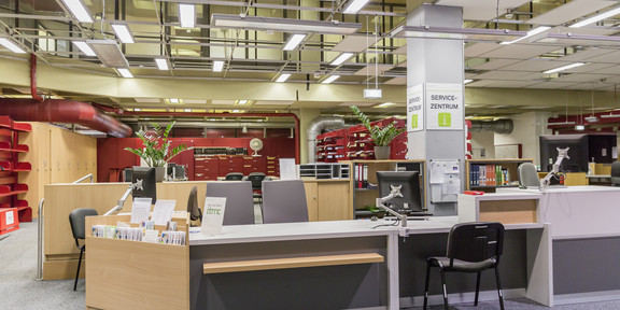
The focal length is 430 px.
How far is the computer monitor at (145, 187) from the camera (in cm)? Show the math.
Opposite edges: (152, 167), (152, 204)
True span ≈ 35.6 cm
Apparent span = 204 - 167 = 37 px
Distance = focal length * true span / apparent span = 430 * 35.6 / 37 = 413.7 cm
